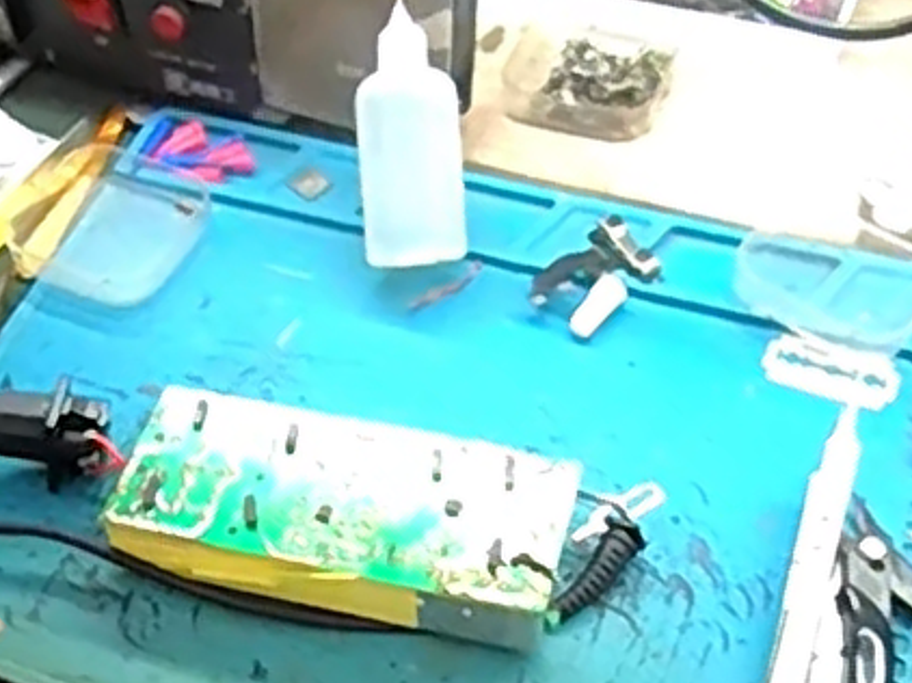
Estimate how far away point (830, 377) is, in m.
0.416
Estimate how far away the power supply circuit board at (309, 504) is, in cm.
37.6
